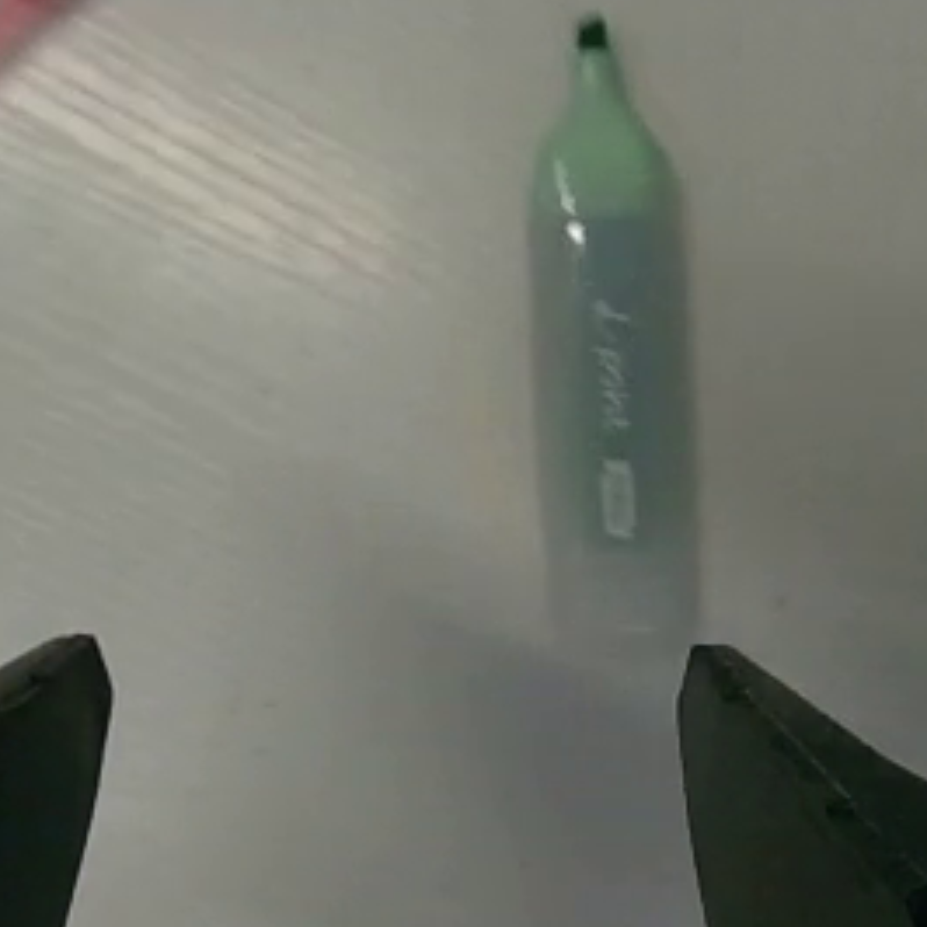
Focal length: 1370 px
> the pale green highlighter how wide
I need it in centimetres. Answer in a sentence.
The breadth of the pale green highlighter is about 2.6 centimeters.
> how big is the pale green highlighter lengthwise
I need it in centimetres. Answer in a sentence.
The length of the pale green highlighter is about 10.4 centimeters.
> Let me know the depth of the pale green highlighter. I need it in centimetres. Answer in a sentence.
From the lens, the pale green highlighter is about 22.7 centimeters away.
